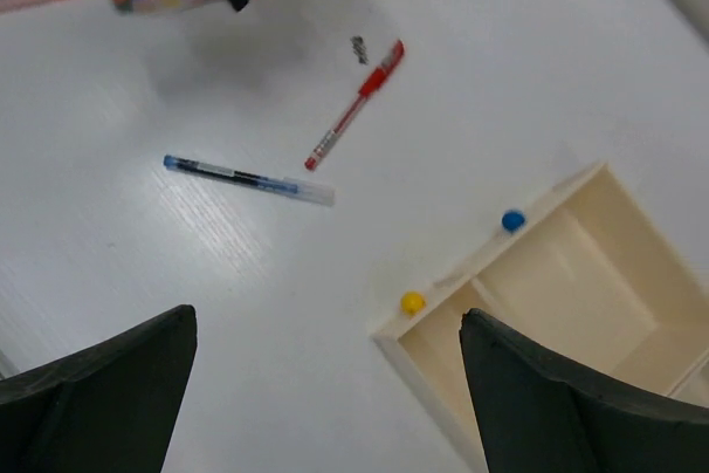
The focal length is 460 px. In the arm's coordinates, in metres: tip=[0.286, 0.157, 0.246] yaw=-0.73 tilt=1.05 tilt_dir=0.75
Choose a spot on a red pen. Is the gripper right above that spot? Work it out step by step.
Red pen: at (383, 73)
Going straight down, the gripper lands at: (293, 329)
Gap right in the picture ≈ 0.074 m
Gap up in the picture ≈ 0.229 m
Picture right, in the arm's axes = (cos(yaw), sin(yaw)) = (cos(-0.73), sin(-0.73)) = (0.745, -0.667)
Picture up, in the arm's axes = (-sin(yaw), cos(yaw)) = (0.667, 0.745)
Move = gap right × picture right + gap up × picture up = 0.074 × (0.745, -0.667) + 0.229 × (0.667, 0.745) = (0.208, 0.121) m
Goal = tip + move = (0.286, 0.157) + (0.208, 0.121) = (0.494, 0.278) m
Length of the move = √(0.208² + 0.121²) = 0.241 m
Lined up (within 0.02 m)? 0.241 ≥ 0.02, so no
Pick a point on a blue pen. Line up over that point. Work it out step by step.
Blue pen: at (291, 187)
Going straight down, the gripper lands at: (293, 329)
Gap right in the picture ≈ -0.004 m
Gap up in the picture ≈ 0.117 m
Picture right, in the arm's axes = (cos(yaw), sin(yaw)) = (cos(-0.73), sin(-0.73)) = (0.745, -0.667)
Picture up, in the arm's axes = (-sin(yaw), cos(yaw)) = (0.667, 0.745)
Move = gap right × picture right + gap up × picture up = -0.004 × (0.745, -0.667) + 0.117 × (0.667, 0.745) = (0.075, 0.090) m
Goal = tip + move = (0.286, 0.157) + (0.075, 0.090) = (0.361, 0.247) m
Length of the move = √(0.075² + 0.090²) = 0.117 m
Lined up already (within 0.02 m)? 0.117 ≥ 0.02, so no
